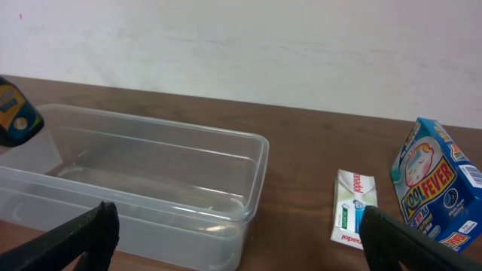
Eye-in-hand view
1. If an object sitting exactly at the photo's centre swapped places with the bottle located at x=20, y=117, which way would the bottle located at x=20, y=117 move, right or left?
right
2. If only the right half of the picture were kept, would the bottle located at x=20, y=117 be cropped out?
yes
